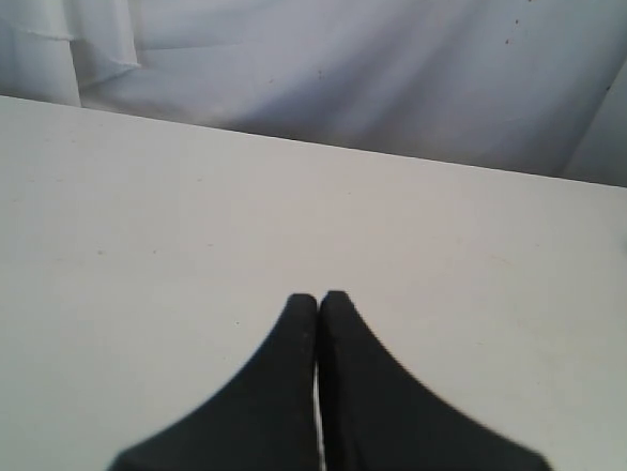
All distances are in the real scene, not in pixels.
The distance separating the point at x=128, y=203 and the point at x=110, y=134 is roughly 16.6 cm.
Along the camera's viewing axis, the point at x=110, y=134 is 63.0 cm out.
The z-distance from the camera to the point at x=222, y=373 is 35.5 cm.
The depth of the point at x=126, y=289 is 40.9 cm.
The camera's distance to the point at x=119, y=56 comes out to 78.2 cm.
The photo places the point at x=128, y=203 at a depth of 50.8 cm.
